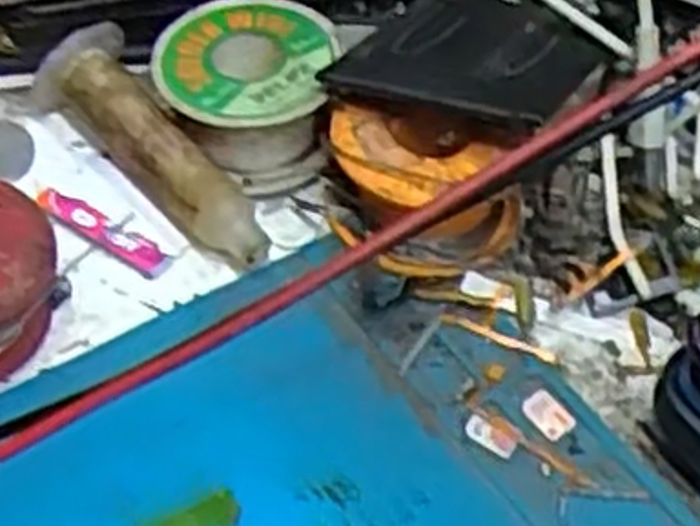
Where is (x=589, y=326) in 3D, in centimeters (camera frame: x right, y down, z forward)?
(6.4, 1.7, 33.9)

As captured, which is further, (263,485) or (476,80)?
(476,80)

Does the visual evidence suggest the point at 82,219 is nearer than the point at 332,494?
No

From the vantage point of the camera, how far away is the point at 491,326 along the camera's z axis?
0.334 meters

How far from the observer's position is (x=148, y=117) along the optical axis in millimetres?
353

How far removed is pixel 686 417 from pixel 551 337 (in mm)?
53

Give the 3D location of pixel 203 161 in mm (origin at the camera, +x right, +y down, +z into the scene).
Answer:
(-41, -28, 345)

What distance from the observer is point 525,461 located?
310 mm

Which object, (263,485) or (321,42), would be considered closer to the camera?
(263,485)

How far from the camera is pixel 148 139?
0.348m

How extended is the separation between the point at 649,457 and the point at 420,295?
0.071 metres

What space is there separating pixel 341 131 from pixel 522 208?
0.191ft

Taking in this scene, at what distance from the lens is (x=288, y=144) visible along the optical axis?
1.178 ft

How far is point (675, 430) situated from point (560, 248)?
70mm

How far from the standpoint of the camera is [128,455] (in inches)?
11.82

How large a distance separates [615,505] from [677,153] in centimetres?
12.8

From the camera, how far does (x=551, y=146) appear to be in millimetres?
252

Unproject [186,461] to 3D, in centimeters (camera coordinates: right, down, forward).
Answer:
(-3.9, 4.8, 30.1)

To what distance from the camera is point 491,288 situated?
1.108ft

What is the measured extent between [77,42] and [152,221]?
0.063m

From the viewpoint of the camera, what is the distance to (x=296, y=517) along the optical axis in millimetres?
295
